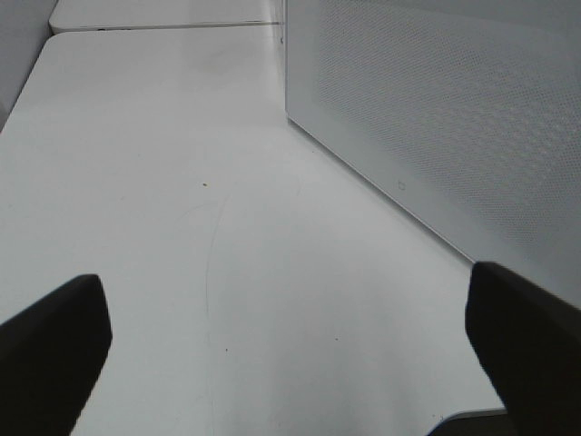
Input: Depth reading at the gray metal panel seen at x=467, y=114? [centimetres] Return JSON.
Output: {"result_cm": 33.2}
